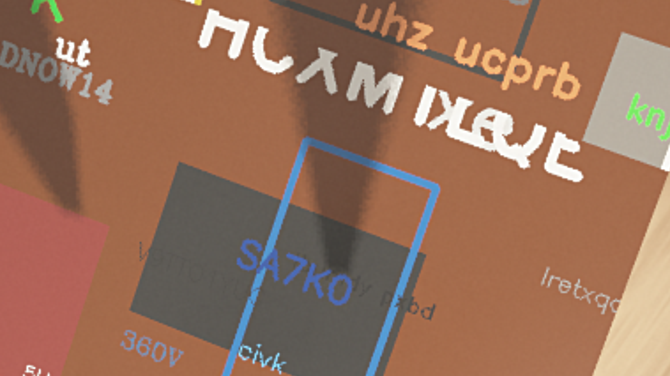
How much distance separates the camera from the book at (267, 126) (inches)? 8 in
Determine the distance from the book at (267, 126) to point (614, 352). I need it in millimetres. 87 mm
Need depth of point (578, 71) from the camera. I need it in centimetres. 19 cm
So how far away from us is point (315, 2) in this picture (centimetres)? 20 cm
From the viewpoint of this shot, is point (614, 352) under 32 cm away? yep
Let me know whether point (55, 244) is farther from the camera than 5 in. yep
